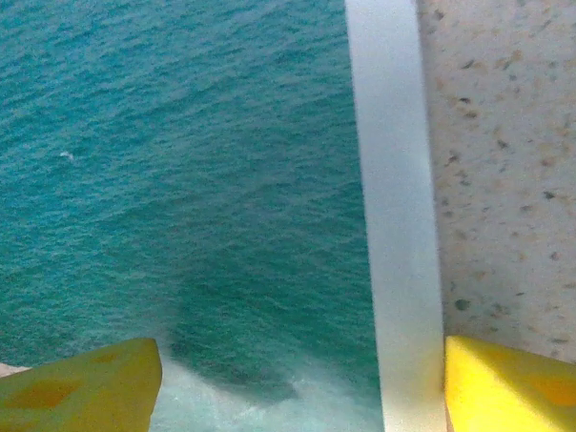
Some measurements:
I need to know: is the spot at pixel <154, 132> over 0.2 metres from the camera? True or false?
false
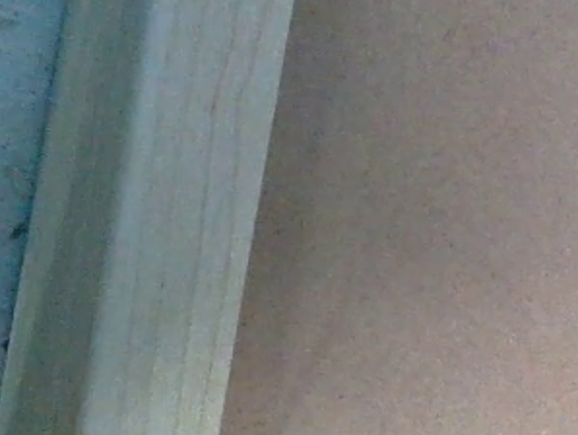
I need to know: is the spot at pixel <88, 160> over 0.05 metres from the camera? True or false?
true
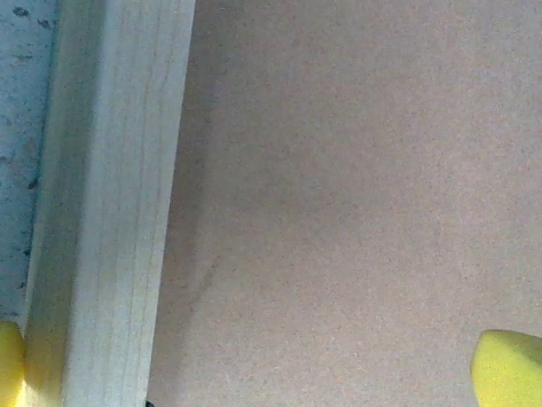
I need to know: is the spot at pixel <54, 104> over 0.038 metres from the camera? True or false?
true
